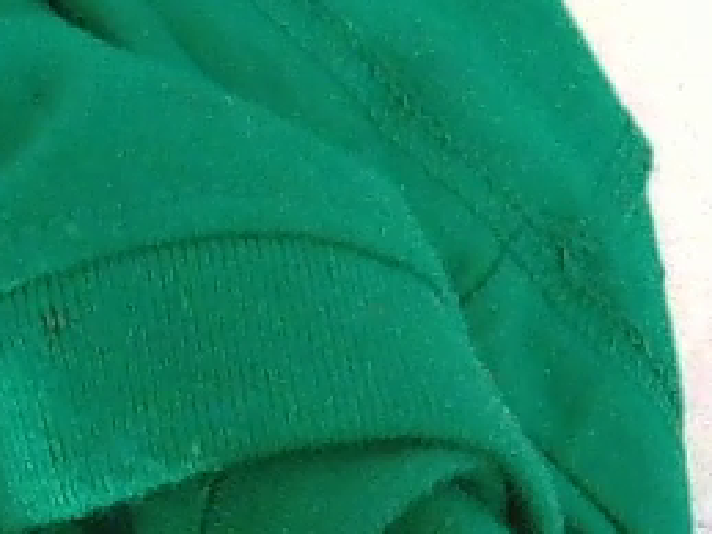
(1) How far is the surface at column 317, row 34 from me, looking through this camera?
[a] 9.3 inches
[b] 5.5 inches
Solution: b
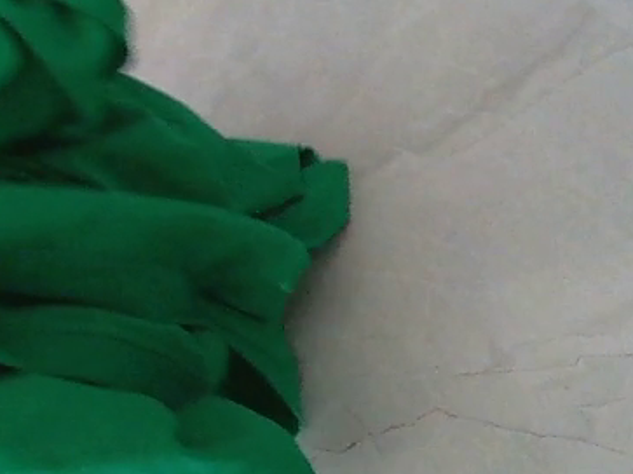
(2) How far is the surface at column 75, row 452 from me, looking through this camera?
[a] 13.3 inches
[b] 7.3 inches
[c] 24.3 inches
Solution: b
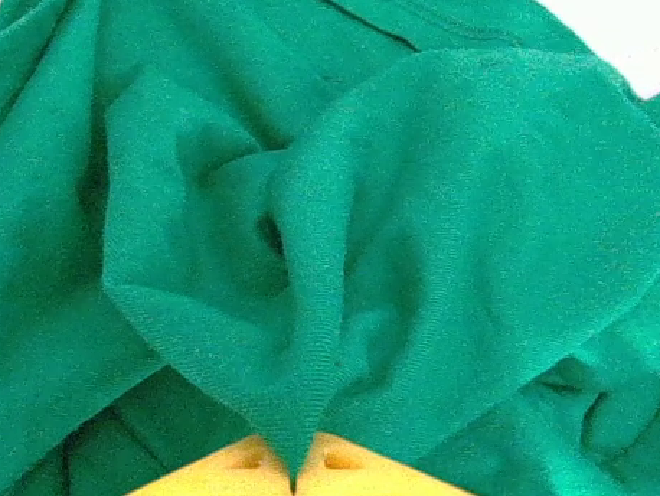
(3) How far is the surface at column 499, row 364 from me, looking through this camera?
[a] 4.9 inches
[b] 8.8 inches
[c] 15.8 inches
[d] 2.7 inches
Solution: a
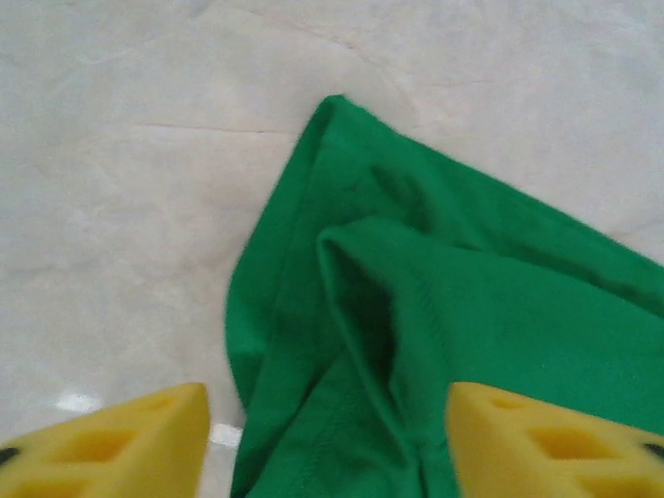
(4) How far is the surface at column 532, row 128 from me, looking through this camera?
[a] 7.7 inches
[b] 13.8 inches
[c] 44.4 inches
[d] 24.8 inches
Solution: a
